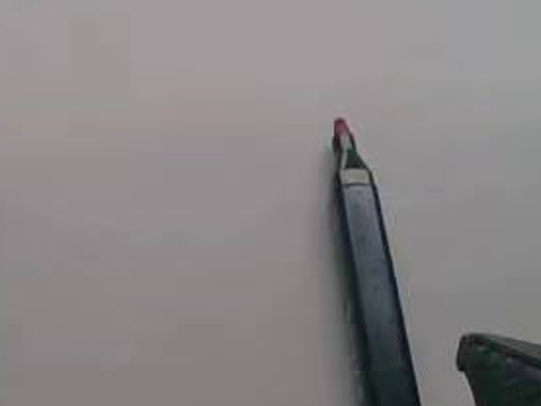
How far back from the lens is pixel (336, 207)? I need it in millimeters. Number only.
188
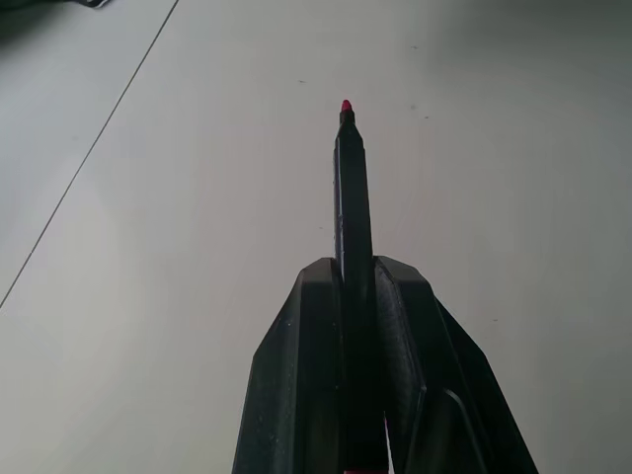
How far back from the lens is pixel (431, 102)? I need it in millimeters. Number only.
256
